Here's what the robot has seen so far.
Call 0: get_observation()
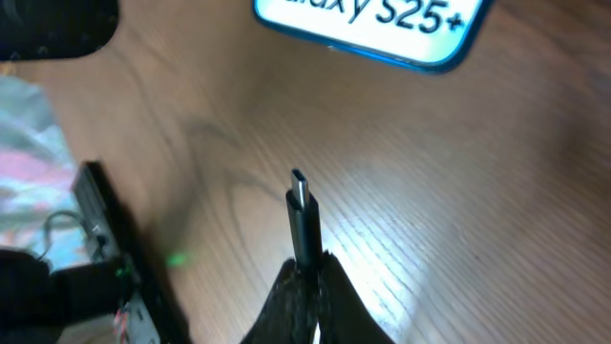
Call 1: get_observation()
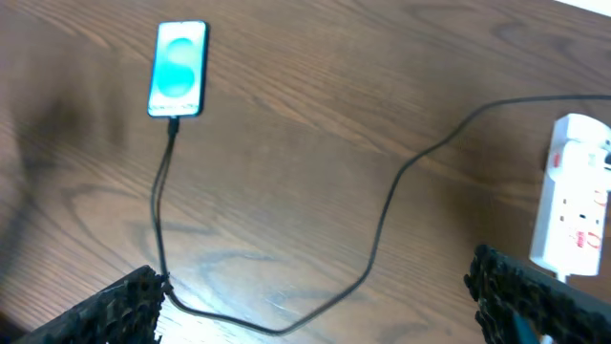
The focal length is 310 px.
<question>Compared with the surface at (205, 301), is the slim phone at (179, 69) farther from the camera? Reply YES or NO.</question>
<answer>YES</answer>
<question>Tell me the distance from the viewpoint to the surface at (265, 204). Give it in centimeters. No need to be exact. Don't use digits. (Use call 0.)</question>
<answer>twenty-eight centimetres</answer>
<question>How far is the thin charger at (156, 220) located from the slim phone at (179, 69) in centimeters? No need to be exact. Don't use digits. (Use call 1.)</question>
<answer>twenty-two centimetres</answer>
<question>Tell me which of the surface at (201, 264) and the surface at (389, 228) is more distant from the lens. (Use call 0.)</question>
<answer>the surface at (201, 264)</answer>
